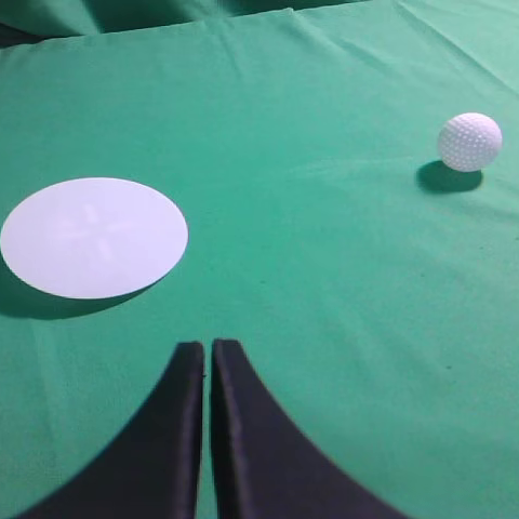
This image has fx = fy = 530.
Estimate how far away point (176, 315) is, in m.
0.298
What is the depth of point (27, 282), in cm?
31.1
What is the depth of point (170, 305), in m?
0.304
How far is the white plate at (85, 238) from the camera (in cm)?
33.4
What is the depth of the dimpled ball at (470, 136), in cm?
35.0
